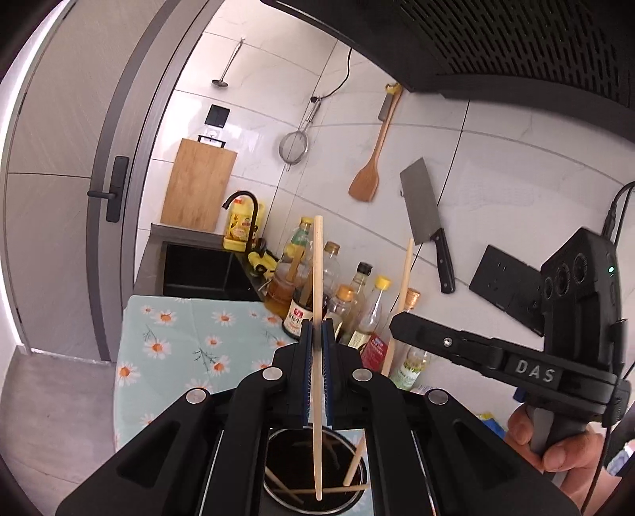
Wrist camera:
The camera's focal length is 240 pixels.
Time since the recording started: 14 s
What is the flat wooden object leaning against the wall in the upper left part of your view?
It is a wooden cutting board.

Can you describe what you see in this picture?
A gripper holds a thin wooden stick over a round dark container in a kitchen, with bottles, a sink and a flowered cloth behind it, utensils hanging on a white tiled wall, and a person's hand holding a second device marked DAS at the right.

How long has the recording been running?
The recording has been running for 14 seconds.

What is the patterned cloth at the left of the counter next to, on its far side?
The black sink

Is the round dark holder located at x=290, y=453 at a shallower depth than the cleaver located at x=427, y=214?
Yep.

